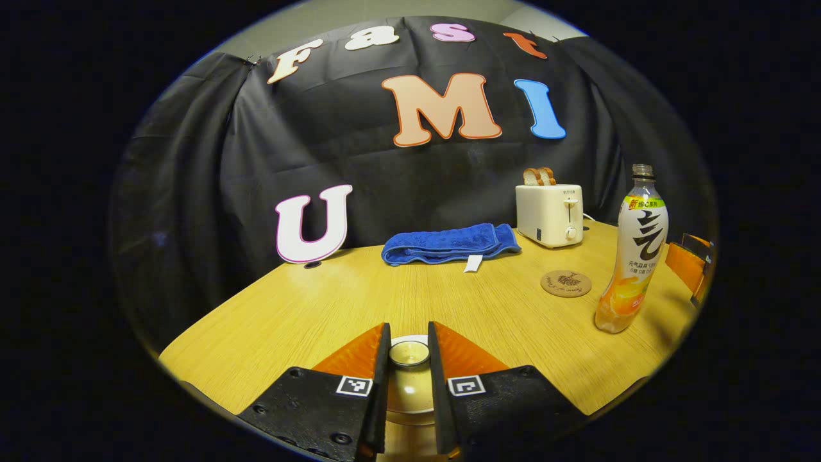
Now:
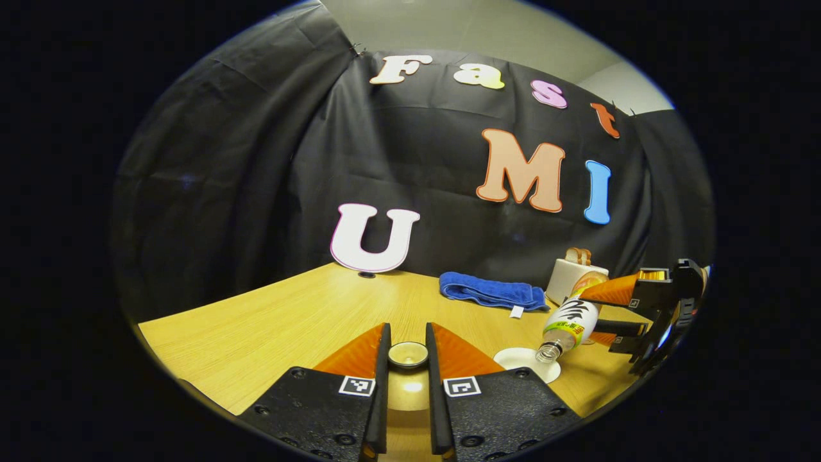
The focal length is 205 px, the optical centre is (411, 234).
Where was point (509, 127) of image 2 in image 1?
[412, 70]
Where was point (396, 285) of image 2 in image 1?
[344, 266]
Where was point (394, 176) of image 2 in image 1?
[315, 157]
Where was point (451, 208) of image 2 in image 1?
[378, 169]
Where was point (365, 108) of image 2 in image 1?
[270, 108]
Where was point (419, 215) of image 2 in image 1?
[350, 186]
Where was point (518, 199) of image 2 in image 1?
[445, 134]
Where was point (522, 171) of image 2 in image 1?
[439, 106]
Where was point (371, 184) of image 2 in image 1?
[297, 174]
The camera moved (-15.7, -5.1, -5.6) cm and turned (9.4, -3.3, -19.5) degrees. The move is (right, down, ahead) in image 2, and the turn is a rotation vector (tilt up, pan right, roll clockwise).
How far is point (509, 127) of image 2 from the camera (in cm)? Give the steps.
Match in image 1: (412, 70)
Lens distortion: too large to triangulate
Depth ≈ 66.9 cm
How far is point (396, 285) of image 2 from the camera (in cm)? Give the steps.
Match in image 1: (344, 266)
Lens distortion: too large to triangulate
Depth ≈ 57.4 cm
